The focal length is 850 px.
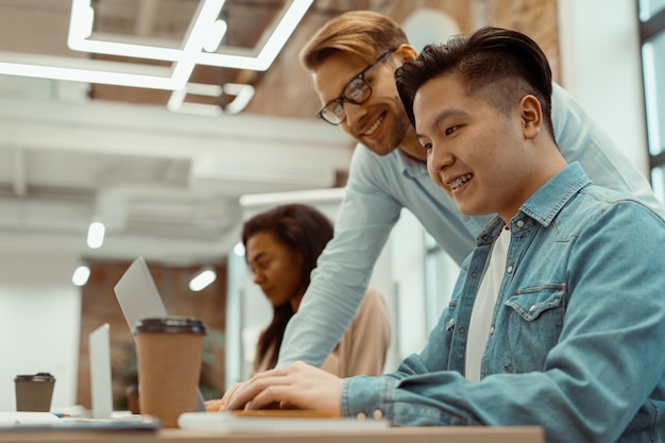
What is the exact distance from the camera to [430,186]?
89.0 inches

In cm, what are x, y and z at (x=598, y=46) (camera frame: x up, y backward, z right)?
(88, -429, 134)

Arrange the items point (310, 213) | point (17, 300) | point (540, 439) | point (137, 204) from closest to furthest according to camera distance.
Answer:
point (540, 439), point (310, 213), point (137, 204), point (17, 300)

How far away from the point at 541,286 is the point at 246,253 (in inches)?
85.8

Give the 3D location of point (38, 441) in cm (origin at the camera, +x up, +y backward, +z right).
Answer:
(-17, -67, -23)

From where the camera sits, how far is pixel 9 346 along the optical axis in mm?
11039

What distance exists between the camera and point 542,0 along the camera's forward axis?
15.1ft

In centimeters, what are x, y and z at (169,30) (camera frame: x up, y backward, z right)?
(232, -1039, -198)

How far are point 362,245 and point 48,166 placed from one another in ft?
22.3

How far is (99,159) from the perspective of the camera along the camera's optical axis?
816 cm

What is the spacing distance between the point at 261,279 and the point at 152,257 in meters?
9.10

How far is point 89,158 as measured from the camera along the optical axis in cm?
814

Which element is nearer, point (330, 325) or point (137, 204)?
point (330, 325)

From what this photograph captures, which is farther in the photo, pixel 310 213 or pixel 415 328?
pixel 415 328

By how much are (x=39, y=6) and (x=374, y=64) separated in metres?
4.34

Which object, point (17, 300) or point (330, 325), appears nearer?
point (330, 325)

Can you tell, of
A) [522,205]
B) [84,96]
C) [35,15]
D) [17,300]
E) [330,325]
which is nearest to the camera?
[522,205]

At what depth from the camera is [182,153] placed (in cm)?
684

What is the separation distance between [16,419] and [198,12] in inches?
61.8

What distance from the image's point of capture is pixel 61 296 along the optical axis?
1130 centimetres

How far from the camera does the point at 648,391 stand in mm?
1073

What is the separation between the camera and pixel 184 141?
22.5 ft

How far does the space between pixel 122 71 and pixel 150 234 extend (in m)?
8.19
